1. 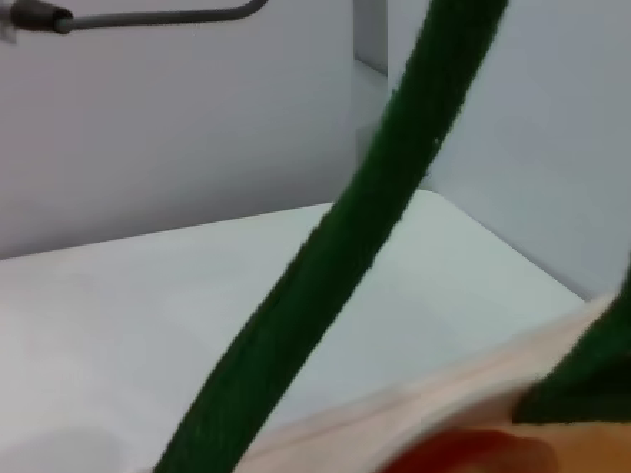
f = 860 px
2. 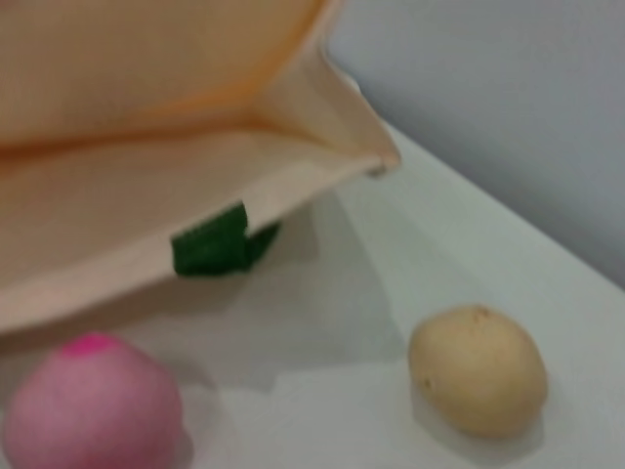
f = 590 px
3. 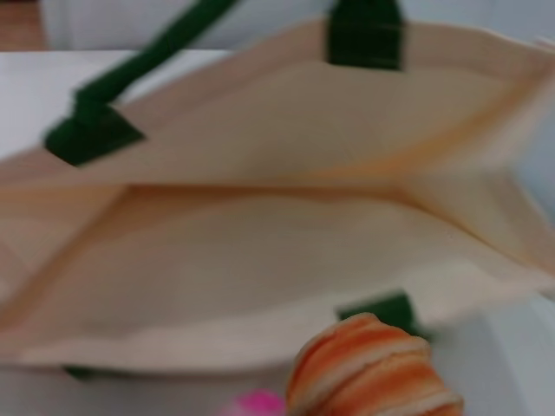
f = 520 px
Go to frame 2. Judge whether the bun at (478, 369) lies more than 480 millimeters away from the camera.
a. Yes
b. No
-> b
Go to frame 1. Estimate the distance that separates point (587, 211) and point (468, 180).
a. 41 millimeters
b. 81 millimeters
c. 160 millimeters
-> c
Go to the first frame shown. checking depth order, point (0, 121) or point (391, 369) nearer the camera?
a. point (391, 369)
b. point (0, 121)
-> a
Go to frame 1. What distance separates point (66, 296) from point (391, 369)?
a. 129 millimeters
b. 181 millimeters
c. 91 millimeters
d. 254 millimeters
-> d
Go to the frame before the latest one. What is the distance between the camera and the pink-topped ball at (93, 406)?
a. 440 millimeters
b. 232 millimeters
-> b
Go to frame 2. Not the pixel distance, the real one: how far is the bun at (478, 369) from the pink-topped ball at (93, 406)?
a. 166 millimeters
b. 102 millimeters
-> a
